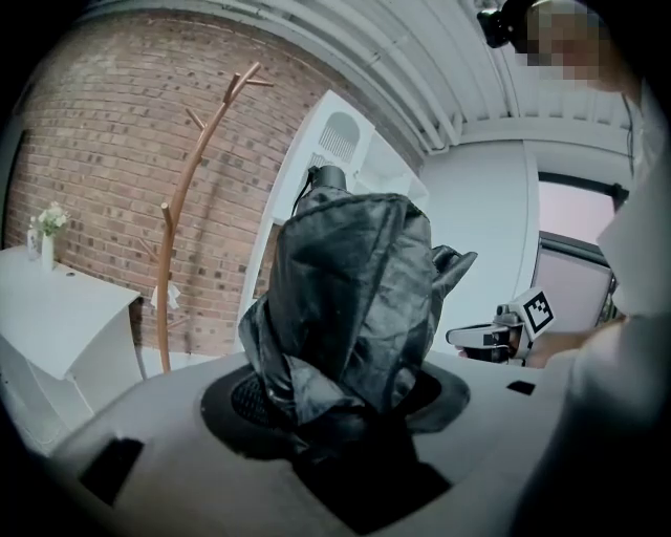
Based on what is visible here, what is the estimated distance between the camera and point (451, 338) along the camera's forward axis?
0.752ft

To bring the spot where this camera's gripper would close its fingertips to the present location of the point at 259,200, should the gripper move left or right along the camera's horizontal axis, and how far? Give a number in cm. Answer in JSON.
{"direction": "left", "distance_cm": 41.4}

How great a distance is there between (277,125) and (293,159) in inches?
18.32

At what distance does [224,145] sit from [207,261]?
60.1cm

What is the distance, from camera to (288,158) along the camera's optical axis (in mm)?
581

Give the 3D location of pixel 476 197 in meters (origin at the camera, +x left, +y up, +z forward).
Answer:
(-1.226, 0.621, 1.050)

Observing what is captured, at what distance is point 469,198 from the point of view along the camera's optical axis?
1.102 metres

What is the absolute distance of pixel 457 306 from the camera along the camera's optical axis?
1.048m

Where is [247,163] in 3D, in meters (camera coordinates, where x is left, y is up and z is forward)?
(0.454, 0.545, 0.668)

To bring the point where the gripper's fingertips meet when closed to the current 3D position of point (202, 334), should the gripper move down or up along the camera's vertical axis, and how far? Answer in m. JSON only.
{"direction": "down", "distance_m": 0.331}

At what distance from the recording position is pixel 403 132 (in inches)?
47.81

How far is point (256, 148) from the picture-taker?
0.666 m

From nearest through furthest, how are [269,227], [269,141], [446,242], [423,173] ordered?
1. [269,227]
2. [269,141]
3. [446,242]
4. [423,173]

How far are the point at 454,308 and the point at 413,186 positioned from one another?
39.19 inches

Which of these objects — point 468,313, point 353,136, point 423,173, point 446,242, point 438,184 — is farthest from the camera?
point 423,173

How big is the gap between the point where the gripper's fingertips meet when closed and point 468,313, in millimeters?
1345

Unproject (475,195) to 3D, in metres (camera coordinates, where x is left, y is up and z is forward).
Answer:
(-1.226, 0.644, 1.058)

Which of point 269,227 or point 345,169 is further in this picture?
point 345,169

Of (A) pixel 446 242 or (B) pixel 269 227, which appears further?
(A) pixel 446 242

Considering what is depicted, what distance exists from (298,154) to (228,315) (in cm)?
89.8

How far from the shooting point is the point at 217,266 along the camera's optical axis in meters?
0.719

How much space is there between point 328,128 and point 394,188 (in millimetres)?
627

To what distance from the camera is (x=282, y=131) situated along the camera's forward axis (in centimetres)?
70.6

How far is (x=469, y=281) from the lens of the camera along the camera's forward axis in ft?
3.346

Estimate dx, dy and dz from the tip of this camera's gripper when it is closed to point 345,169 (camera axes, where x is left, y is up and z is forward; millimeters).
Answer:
(-33, 491, 523)

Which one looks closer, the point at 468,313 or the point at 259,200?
the point at 259,200

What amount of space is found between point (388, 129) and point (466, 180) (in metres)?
0.861
